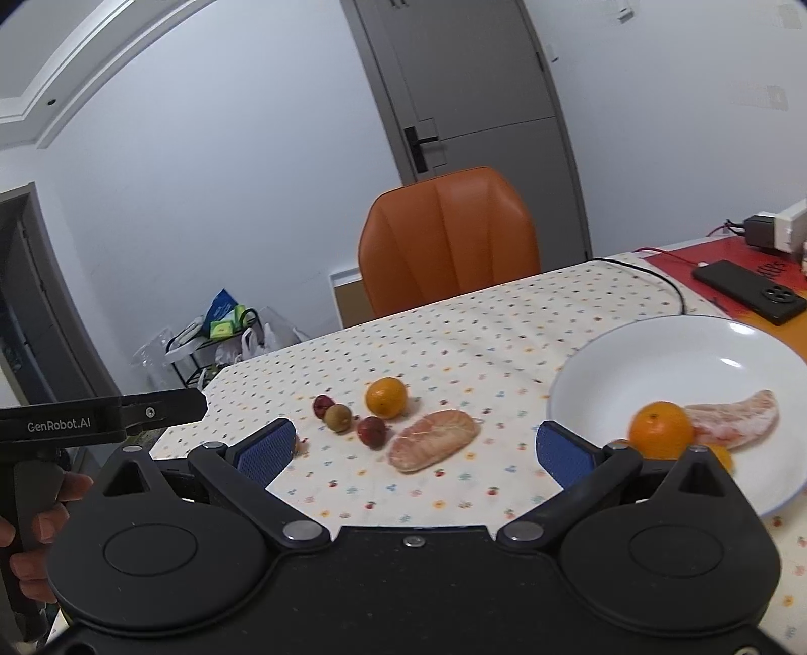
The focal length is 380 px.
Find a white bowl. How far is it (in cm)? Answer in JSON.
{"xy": [685, 360], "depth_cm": 25.3}
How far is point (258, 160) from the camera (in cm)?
171.6
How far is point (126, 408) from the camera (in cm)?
14.8
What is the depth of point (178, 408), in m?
0.175
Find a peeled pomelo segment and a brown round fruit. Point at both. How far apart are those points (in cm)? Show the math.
Peeled pomelo segment: pixel (444, 433), depth ≈ 28.6 cm
Brown round fruit: pixel (371, 431), depth ≈ 30.9 cm
Offset in the image plane ≈ 5.9 cm
Depth offset = 30.9 − 28.6 = 2.3 cm
Straight-line distance = √(offset in the image plane² + depth offset²) = √(5.9² + 2.3²) = 6.3 cm
